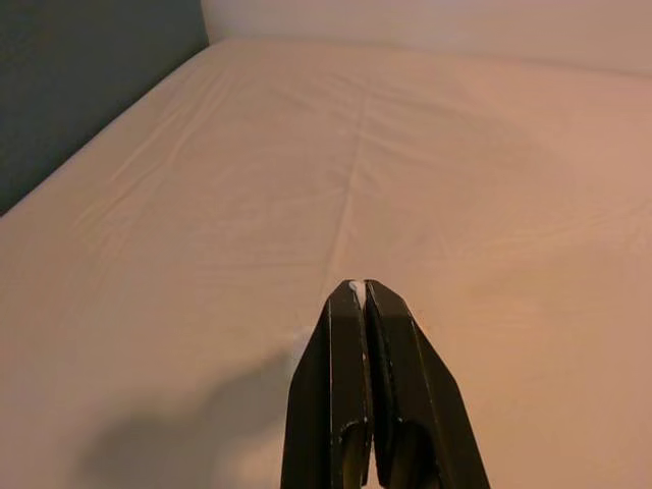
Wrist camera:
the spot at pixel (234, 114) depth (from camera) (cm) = 61.3
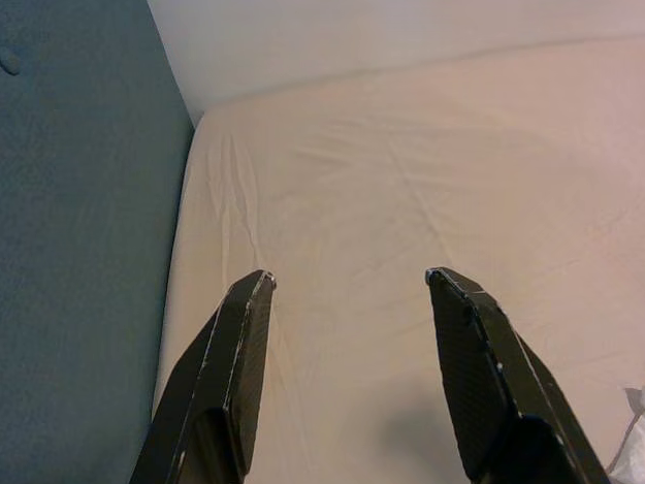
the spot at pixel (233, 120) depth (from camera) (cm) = 80.0
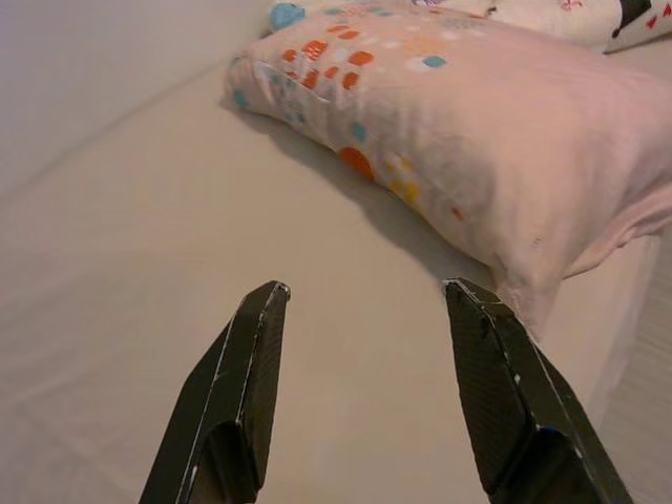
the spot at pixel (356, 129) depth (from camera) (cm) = 50.7
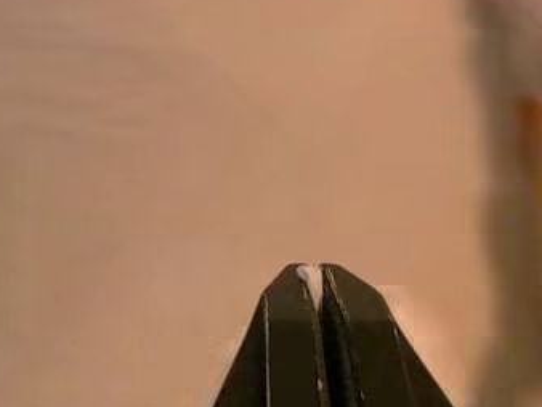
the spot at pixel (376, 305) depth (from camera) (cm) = 9.4
